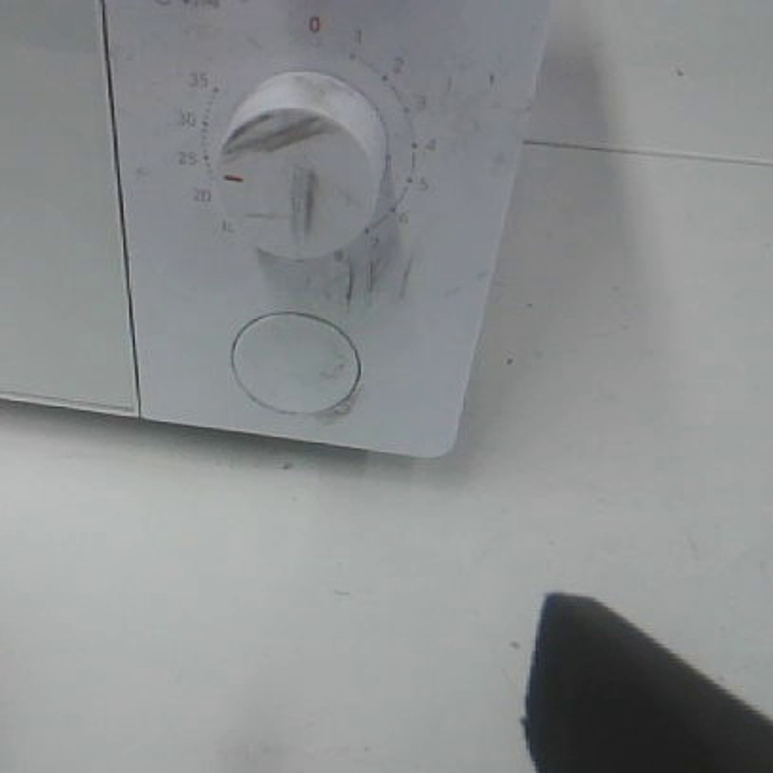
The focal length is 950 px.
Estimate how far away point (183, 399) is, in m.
0.276
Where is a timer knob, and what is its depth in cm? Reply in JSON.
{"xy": [306, 162], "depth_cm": 20.1}
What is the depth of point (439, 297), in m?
0.237
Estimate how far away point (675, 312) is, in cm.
36.2
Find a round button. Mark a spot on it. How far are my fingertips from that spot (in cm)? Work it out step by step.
Where the fingertips would meet: at (260, 665), depth ~ 12.0 cm
Round button: at (299, 361), depth ~ 25.8 cm
Forward = object depth - fingertip depth = 25.8 - 12.0 = 13.8 cm
Right of the fingertips ~ 1.1 cm
Down from the fingertips ~ -4.7 cm
Straight-line distance = sqrt(forward**2 + right**2 + down**2) = sqrt(13.8**2 + 1.1**2 + (-4.7)**2) = 14.6 cm
